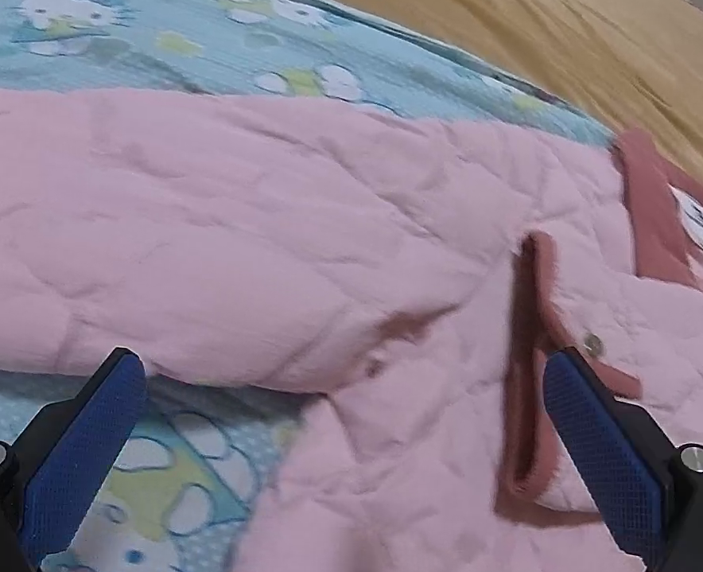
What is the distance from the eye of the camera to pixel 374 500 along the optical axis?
188mm

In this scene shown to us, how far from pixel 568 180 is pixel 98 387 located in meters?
0.323

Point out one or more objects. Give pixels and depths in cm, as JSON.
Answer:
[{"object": "pink quilted jacket", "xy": [182, 223], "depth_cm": 20.3}]

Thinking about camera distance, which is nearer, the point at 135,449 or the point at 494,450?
the point at 135,449

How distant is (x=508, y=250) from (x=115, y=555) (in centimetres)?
25.6

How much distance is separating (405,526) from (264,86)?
0.938ft

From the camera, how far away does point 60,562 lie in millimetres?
156

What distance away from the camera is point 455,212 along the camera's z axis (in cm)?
27.0

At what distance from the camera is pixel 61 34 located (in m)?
0.280

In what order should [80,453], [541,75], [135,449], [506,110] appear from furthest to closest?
[541,75] → [506,110] → [135,449] → [80,453]

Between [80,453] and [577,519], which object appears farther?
[577,519]

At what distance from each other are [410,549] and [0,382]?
0.195 meters

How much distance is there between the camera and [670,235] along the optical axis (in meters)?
0.321

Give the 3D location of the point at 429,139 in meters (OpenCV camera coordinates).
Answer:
(0.048, -0.088, 0.285)

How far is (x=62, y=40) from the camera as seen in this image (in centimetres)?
27.7

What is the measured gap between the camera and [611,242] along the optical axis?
0.312 m

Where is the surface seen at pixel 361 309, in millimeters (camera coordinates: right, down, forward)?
(4, 10, 204)

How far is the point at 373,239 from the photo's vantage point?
0.766ft
